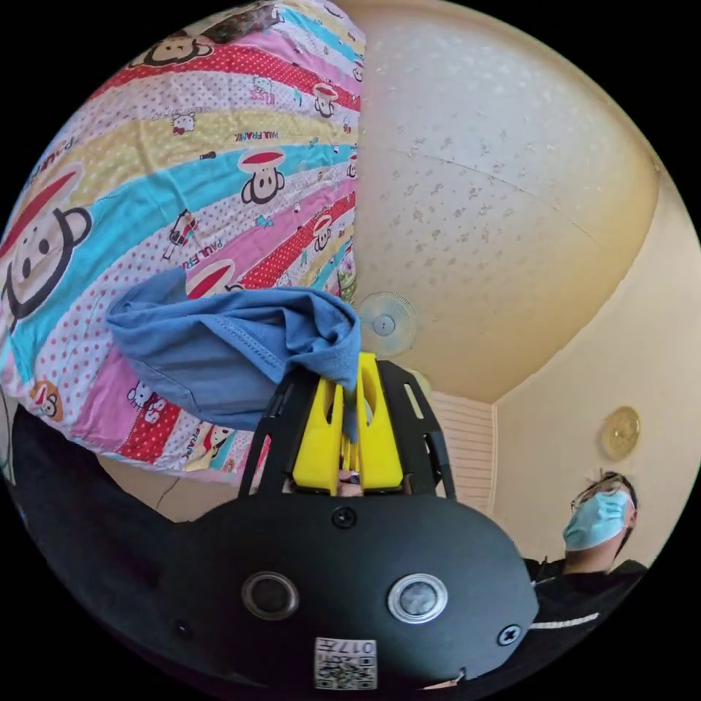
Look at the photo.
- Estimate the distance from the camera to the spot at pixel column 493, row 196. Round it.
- 31 inches
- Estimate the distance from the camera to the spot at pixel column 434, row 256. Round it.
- 49 inches
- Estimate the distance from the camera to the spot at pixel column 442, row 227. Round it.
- 42 inches
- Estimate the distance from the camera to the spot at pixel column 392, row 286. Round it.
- 60 inches
